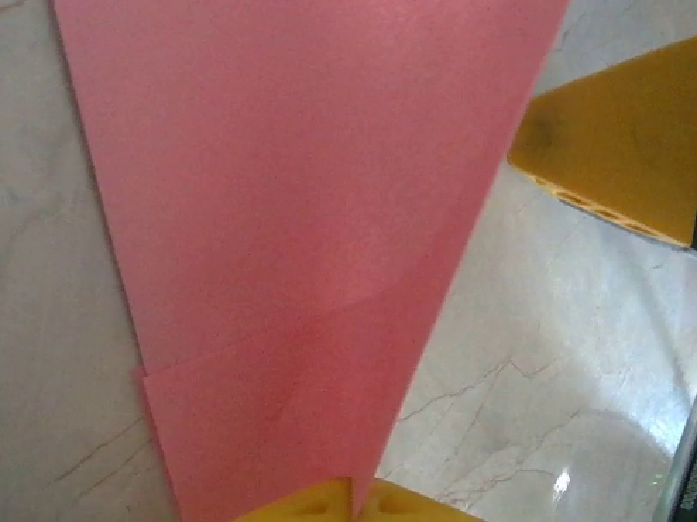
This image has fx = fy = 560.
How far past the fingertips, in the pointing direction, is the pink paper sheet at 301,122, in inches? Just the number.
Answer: 1.8
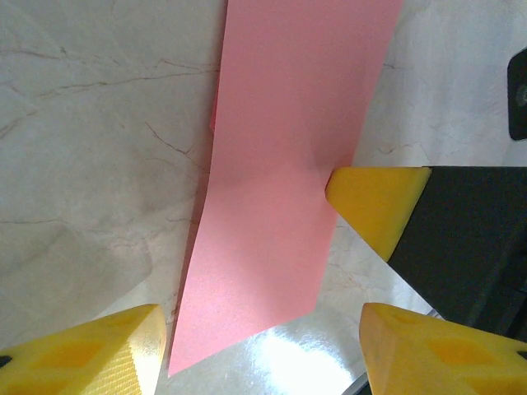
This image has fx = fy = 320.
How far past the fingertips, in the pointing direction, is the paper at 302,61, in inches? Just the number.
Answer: 2.5
